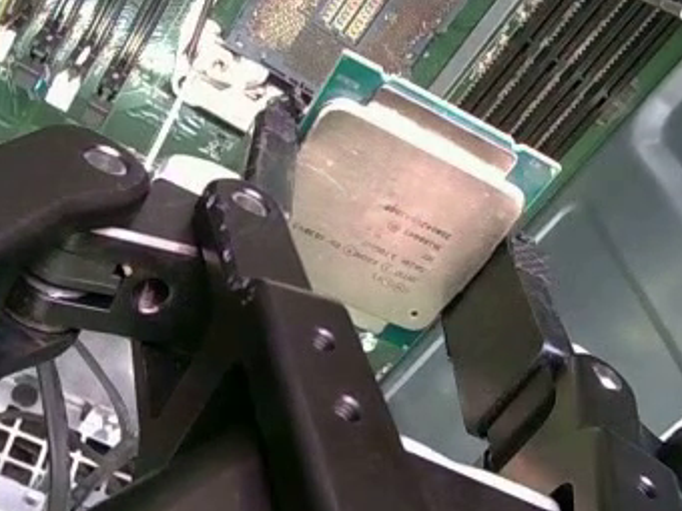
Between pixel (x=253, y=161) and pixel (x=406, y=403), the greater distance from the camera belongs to pixel (x=406, y=403).
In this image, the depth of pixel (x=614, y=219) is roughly 23.3 cm.
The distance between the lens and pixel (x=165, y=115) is 24.2 cm.
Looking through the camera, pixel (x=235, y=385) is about 9.1 cm away.
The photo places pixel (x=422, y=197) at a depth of 14.4 cm.
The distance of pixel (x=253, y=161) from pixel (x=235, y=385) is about 5.1 cm.
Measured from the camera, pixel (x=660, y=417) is 18.4 cm away.
